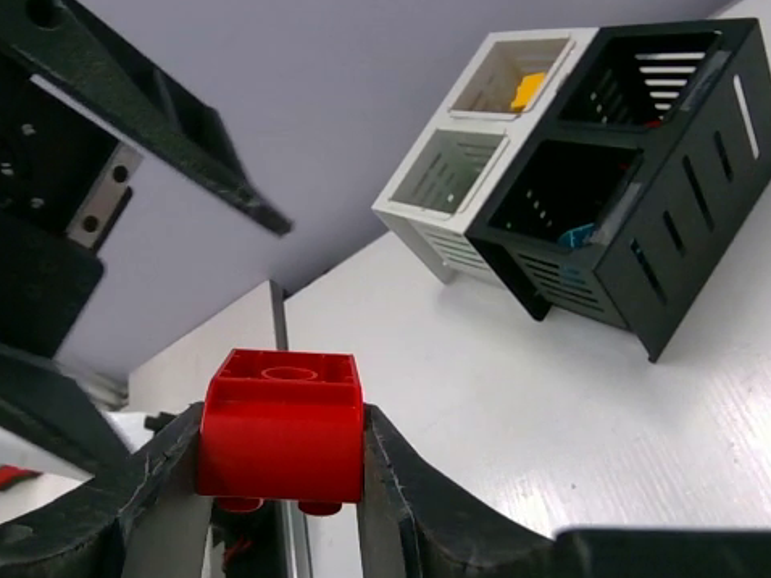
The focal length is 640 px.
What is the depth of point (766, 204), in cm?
45.4
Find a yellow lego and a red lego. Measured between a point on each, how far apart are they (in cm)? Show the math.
Yellow lego: pixel (526, 92), depth ≈ 49.3 cm
Red lego: pixel (283, 422), depth ≈ 12.2 cm
Gap in the image plane ≈ 27.2 cm
Depth gap = 49.3 − 12.2 = 37.1 cm
Total distance = √(gap in the image plane² + depth gap²) = √(27.2² + 37.1²) = 46.0 cm
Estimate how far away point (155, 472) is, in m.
0.099
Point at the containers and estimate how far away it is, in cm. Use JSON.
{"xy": [658, 284], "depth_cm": 41.9}
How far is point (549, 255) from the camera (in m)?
0.401
